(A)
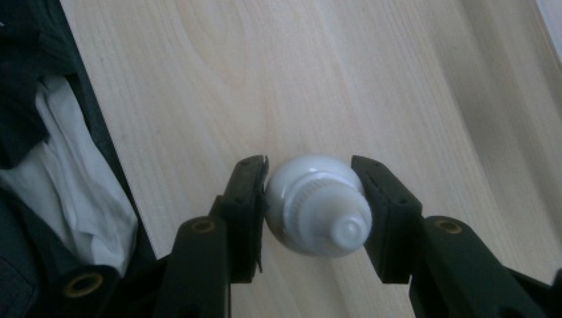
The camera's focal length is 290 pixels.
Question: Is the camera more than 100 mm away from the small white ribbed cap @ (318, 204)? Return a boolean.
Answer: false

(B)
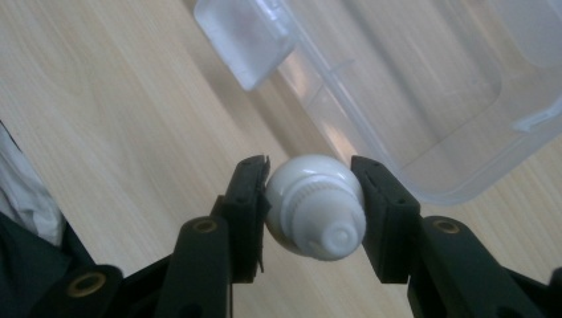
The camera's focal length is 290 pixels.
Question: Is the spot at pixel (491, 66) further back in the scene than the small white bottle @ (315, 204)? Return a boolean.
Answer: true

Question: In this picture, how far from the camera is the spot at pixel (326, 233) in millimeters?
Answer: 68 mm or so.

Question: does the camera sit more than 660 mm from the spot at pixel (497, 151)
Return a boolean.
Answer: false

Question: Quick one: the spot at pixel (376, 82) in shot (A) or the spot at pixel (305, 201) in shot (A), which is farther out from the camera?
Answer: The spot at pixel (376, 82) in shot (A) is further away.

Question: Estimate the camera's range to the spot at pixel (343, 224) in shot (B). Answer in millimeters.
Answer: Around 68 mm.

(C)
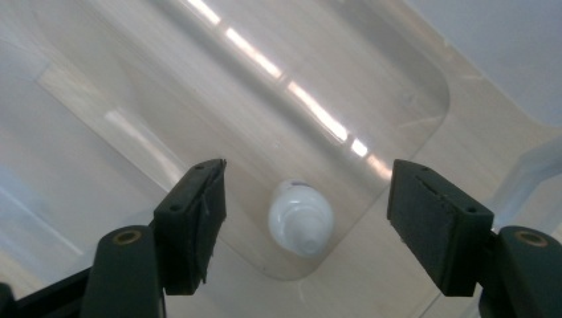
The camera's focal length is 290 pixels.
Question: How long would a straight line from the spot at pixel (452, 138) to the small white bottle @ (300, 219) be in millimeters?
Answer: roughly 112 mm

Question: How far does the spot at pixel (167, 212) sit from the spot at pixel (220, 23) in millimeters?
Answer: It comes to 147 mm.

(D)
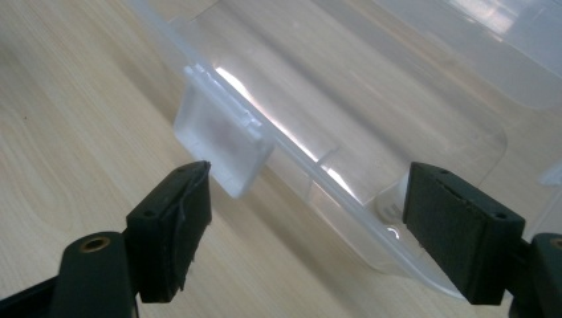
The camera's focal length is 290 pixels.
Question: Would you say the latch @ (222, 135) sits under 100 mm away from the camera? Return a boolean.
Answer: false

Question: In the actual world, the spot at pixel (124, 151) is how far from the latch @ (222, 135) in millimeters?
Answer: Looks like 121 mm.

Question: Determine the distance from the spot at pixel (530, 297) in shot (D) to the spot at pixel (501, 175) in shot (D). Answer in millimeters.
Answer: I get 219 mm.

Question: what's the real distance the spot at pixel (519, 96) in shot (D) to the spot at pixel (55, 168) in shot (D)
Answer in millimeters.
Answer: approx 416 mm

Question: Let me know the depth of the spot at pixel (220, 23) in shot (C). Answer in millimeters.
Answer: It's roughly 178 mm from the lens.

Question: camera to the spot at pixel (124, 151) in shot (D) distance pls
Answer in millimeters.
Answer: 249 mm, roughly.

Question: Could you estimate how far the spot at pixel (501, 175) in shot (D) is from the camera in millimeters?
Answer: Around 238 mm.

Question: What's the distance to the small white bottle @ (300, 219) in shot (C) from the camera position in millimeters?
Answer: Looks like 185 mm.

